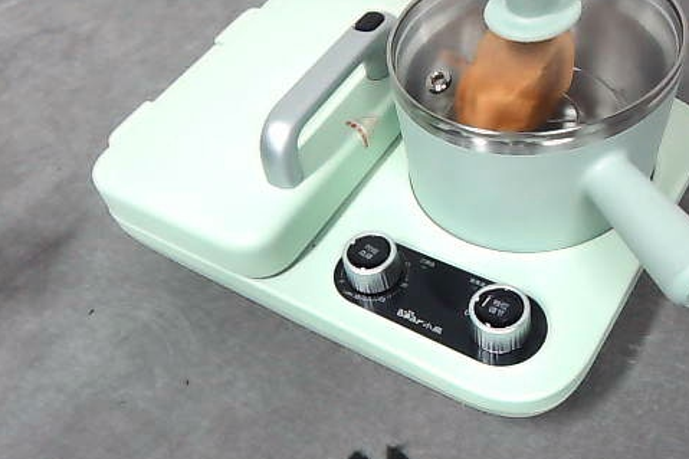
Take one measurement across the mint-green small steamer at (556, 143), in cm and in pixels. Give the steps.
True span ≈ 14.2 cm
Edges: (410, 172), (666, 122)
Span in the image = √((666 − 410)² + (172 − 122)²) = 261 px
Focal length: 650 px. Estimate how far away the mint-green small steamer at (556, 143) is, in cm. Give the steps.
Depth = focal length × true span / span in the image = 650 × 14.2 / 261 = 35.4 cm
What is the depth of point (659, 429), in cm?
37.4
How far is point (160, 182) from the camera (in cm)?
43.1
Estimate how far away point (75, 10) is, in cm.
74.6
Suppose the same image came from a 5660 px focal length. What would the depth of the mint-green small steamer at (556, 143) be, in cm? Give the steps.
Depth = focal length × true span / span in the image = 5660 × 14.2 / 261 = 307.9 cm
